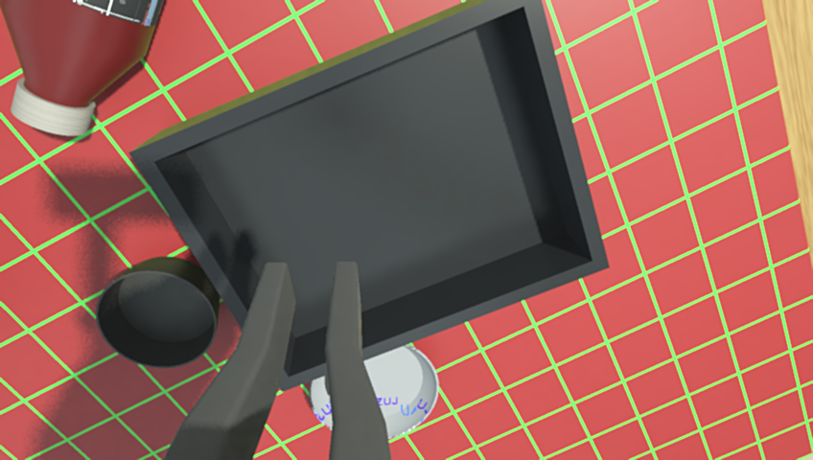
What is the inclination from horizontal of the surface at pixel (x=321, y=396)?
about 51°

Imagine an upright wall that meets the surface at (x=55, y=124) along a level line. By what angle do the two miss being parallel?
about 61°

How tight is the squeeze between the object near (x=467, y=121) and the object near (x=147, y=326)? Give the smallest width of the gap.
about 1.6 centimetres

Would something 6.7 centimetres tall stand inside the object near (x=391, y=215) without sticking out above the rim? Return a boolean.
false

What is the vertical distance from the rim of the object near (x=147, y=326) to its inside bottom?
about 2.0 centimetres

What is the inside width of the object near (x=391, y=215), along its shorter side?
about 13.4 centimetres

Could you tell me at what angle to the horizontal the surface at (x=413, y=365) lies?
about 1°

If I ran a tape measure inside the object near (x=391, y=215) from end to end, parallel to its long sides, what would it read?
about 17.7 centimetres

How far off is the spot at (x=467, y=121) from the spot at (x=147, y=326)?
about 22.3 centimetres

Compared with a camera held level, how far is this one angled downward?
about 66°

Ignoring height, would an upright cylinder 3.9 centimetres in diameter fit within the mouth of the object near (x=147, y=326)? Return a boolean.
true

